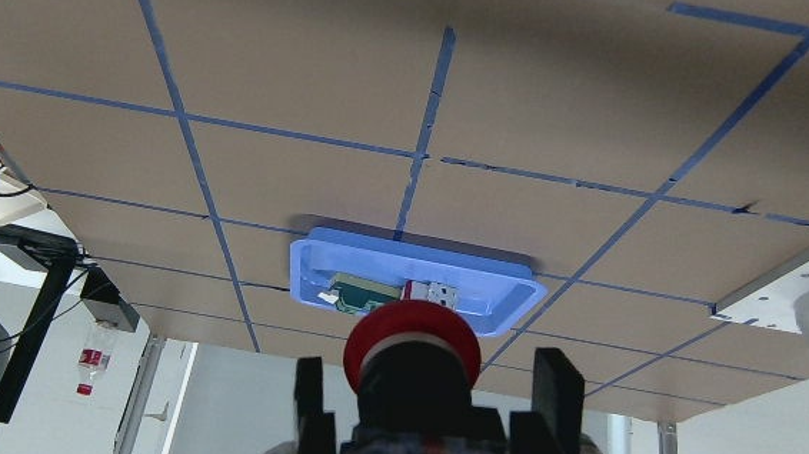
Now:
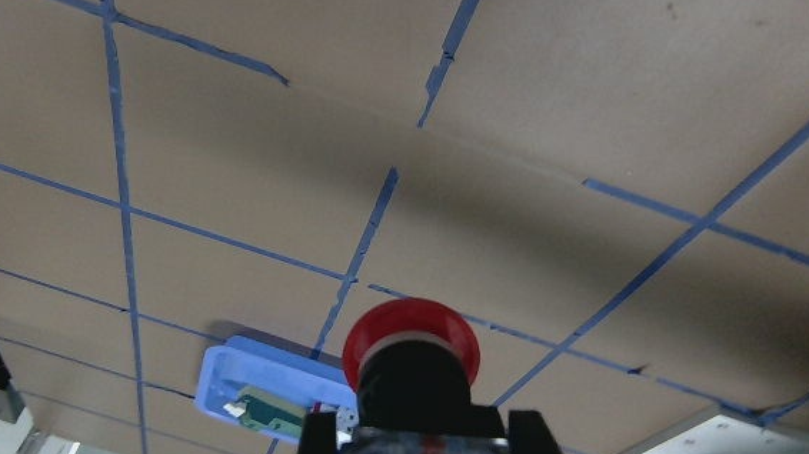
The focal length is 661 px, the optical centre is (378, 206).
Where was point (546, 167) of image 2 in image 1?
out of view
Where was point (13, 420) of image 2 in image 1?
[132, 329]
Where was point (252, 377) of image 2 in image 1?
[340, 264]
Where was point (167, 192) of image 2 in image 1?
[219, 92]
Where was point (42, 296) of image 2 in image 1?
[126, 214]
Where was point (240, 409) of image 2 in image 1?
[334, 295]
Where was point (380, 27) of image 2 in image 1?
out of view
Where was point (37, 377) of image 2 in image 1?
[143, 289]
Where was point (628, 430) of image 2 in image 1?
[734, 271]
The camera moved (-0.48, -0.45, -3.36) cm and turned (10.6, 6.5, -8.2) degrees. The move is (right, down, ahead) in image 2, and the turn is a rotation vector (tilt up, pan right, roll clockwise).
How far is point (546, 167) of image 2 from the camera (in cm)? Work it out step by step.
Match in image 1: out of view, so can't triangulate
Depth ≈ 50.7 cm
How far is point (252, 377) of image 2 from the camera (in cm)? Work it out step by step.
Match in image 1: (340, 264)
Lens distortion: small
Without the rotation = (340, 264) rotated by (-10.6, -6.5, 8.2) degrees = (244, 380)
Shift in x = 244 - 252 = -8 px, too small to triangulate
Depth ≈ 93.5 cm
